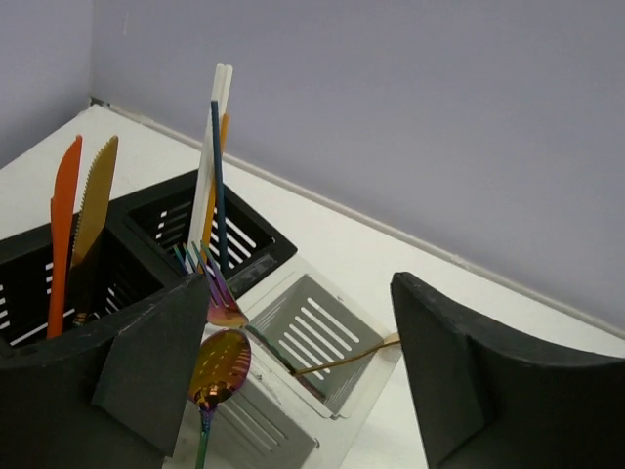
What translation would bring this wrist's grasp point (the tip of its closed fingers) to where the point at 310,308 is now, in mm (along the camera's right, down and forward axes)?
(2, 36, 142)

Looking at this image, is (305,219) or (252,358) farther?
(305,219)

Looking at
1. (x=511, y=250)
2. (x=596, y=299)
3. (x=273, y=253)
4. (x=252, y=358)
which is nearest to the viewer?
(x=252, y=358)

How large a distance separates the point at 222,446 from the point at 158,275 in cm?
12.8

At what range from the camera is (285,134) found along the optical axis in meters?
0.556

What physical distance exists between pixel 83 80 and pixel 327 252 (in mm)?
403

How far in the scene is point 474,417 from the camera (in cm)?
7.6

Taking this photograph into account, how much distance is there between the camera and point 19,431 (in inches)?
2.30

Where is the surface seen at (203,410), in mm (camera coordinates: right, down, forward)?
(-58, 89, 198)

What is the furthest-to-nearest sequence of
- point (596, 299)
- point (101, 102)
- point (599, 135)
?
point (596, 299) → point (101, 102) → point (599, 135)

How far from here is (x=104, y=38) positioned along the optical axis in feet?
1.617

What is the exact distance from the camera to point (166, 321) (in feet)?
0.357

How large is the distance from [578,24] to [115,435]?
55.5cm

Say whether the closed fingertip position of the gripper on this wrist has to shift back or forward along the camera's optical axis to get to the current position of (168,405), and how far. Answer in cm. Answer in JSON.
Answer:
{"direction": "back", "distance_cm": 4.0}

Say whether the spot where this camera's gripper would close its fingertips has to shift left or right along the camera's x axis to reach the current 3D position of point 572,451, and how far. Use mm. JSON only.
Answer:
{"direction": "right", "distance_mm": 42}

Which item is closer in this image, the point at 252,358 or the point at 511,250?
the point at 252,358

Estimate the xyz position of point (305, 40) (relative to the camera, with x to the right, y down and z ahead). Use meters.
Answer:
(-0.013, -0.246, 0.468)

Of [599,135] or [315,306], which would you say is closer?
[315,306]

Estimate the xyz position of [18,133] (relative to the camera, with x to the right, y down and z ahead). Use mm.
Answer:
(-334, -120, 424)

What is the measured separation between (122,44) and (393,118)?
1.219 ft

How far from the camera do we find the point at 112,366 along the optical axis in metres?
0.081

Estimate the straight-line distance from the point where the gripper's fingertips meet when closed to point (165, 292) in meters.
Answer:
0.050

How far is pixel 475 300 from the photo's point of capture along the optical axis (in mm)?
576

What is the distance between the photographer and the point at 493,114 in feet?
1.637

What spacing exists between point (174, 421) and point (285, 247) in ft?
0.599

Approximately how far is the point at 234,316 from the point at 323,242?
12.58 inches

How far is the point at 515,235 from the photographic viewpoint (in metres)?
0.620
